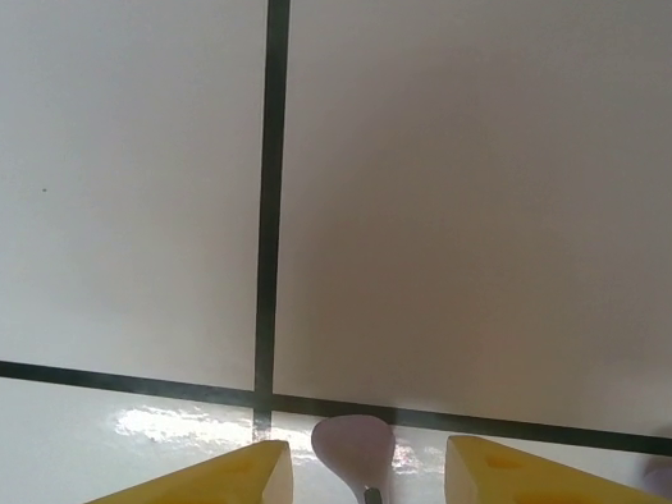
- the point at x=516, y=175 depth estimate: 9.0 cm
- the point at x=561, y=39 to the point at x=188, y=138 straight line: 6.8 cm
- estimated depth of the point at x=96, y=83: 9.6 cm
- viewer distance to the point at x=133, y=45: 9.4 cm
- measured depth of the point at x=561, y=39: 8.5 cm
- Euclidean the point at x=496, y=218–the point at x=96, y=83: 7.8 cm
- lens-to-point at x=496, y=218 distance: 9.2 cm
